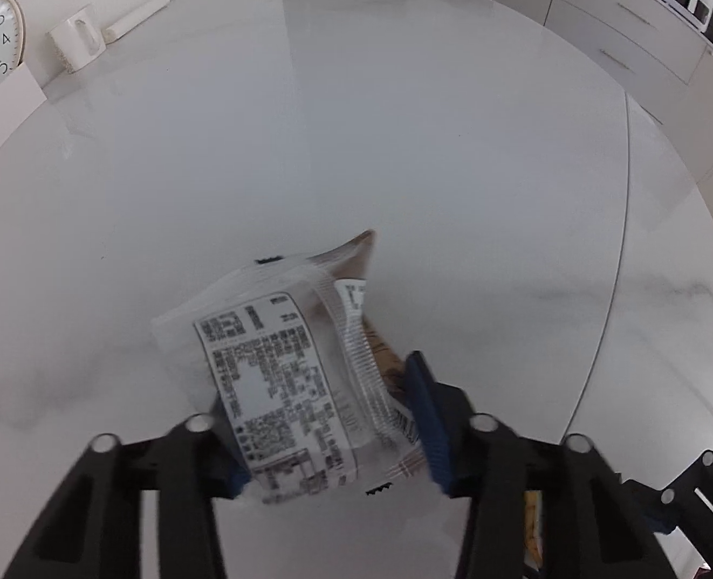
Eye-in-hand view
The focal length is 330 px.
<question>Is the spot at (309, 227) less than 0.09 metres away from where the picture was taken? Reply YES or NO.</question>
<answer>NO</answer>
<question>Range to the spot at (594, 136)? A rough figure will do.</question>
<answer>Roughly 0.21 metres</answer>
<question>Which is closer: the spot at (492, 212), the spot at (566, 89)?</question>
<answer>The spot at (492, 212)</answer>
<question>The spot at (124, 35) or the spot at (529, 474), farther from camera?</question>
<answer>The spot at (124, 35)</answer>
